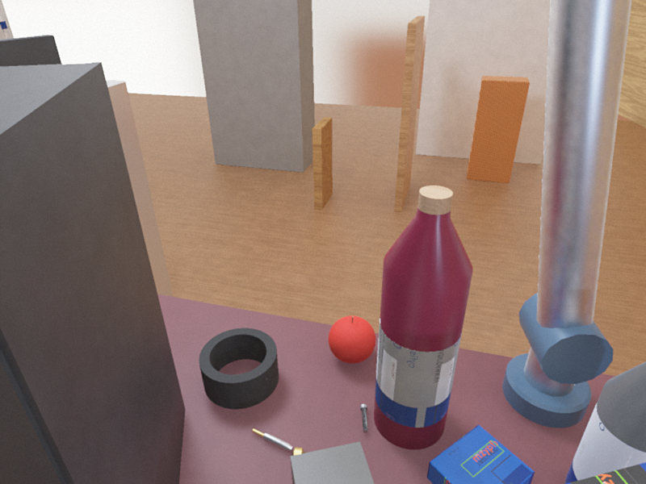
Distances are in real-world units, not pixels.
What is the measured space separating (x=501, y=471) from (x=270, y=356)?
0.301 m

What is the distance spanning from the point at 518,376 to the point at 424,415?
0.161m

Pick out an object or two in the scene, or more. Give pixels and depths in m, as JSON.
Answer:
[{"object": "plug", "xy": [274, 440], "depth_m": 0.546}, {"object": "bottle", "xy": [421, 324], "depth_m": 0.448}]

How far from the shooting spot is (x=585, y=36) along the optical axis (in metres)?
0.365

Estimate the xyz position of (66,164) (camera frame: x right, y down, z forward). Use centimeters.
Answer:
(-15.7, -4.7, 28.2)

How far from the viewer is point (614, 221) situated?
8.251 feet

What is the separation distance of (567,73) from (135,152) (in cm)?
143.4

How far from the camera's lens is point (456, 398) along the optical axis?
0.606 metres

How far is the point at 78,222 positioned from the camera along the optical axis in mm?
292

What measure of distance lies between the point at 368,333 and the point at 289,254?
64.59 inches

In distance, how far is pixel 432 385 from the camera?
19.26 inches

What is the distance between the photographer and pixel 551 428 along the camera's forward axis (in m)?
0.564

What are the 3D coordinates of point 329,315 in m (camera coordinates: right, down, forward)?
(0.024, 0.295, 1.857)

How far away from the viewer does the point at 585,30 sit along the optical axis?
14.30 inches

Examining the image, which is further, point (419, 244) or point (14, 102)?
point (419, 244)

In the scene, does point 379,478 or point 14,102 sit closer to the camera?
point 14,102

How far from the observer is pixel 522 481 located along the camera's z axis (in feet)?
1.560

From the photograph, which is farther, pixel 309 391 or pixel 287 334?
pixel 287 334
